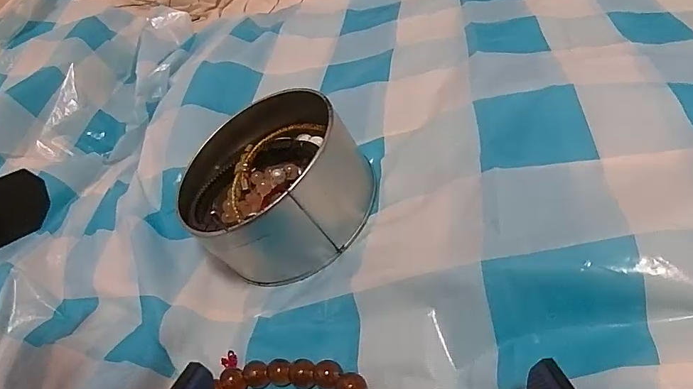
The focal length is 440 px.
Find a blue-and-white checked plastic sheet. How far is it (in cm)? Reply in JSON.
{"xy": [654, 168], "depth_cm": 15.6}
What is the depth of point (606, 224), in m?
0.143
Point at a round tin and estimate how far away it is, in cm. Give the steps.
Location: (315, 220)
Edges: (208, 252), (348, 132)
Size in pixels = √((348 − 208)² + (252 − 132)²) = 184 px
Real size ≈ 8.9 cm
Distance = focal length × real size ÷ size in pixels = 440 × 8.9 ÷ 184 = 21.3 cm
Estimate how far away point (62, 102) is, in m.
0.356
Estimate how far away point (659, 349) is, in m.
0.119
